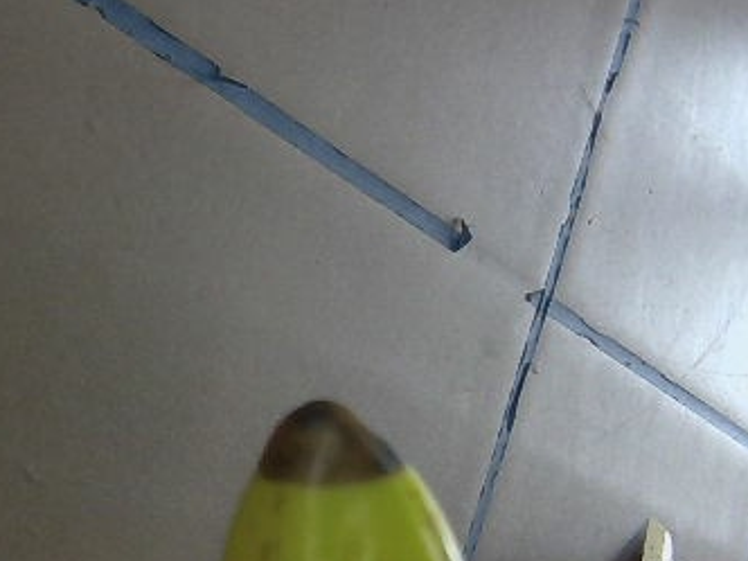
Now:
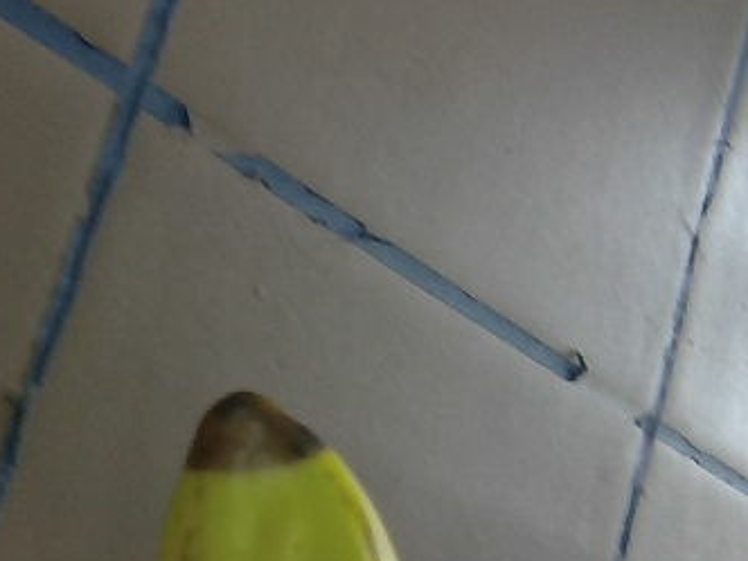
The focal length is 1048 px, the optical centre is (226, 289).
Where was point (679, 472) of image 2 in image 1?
[572, 350]
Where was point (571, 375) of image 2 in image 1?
[454, 244]
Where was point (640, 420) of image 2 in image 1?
[532, 296]
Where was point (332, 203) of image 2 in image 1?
[180, 40]
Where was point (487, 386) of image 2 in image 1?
[358, 247]
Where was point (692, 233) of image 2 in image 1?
[595, 110]
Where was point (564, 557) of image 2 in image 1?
[442, 428]
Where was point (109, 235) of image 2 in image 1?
out of view
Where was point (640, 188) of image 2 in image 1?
[536, 56]
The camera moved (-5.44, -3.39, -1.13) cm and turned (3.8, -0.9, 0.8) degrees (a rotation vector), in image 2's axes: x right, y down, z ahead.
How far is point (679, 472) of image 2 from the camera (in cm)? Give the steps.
In image 1: (572, 350)
Lens distortion: small
Corrected for the turn = (572, 350) rotated by (-3.8, 0.9, -0.8) degrees = (594, 416)
Parallax in x = 594 - 679 = -85 px
Pixels from centre = 594 - 226 = 368 px
Depth = (focal length · move right - pixels from centre · move ahead) / parallax = (1048 · (-5.44) - 368 · (-1.13)) / (-85) = (-5701.12 - (-415.84)) / (-85) = -5285.28 / (-85) = 62.2 cm
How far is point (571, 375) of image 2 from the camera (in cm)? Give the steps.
In image 1: (454, 244)
Lens distortion: small
Corrected for the turn = (454, 244) rotated by (-3.8, 0.9, -0.8) degrees = (471, 310)
Parallax in x = 471 - 571 = -100 px
Pixels from centre = 471 - 226 = 245 px
Depth = (focal length · move right - pixels from centre · move ahead) / parallax = (1048 · (-5.44) - 245 · (-1.13)) / (-100) = (-5701.12 - (-276.85)) / (-100) = -5424.27 / (-100) = 54.2 cm
